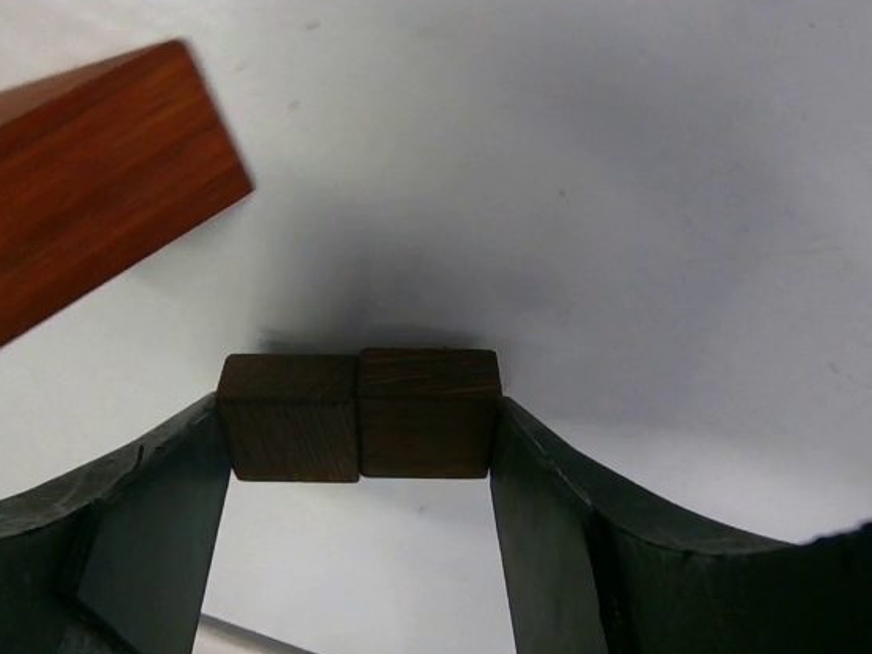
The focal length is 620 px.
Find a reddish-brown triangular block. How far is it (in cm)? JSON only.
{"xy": [76, 171], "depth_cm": 9.7}
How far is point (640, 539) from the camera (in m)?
0.06
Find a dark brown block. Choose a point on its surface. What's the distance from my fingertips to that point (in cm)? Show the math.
Where the fingertips would meet: at (360, 406), depth ≈ 14.9 cm
Dark brown block: at (283, 405), depth ≈ 13.2 cm
Forward = object depth - fingertip depth = 13.2 - 14.9 = -1.7 cm
Right of the fingertips ≈ -1.6 cm
Down from the fingertips ≈ -0.2 cm
Straight-line distance = sqrt(forward^2 + right^2 + down^2) = sqrt((-1.7)^2 + (-1.6)^2 + (-0.2)^2) = 2.3 cm
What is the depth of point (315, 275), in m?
0.13
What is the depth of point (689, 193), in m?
0.11
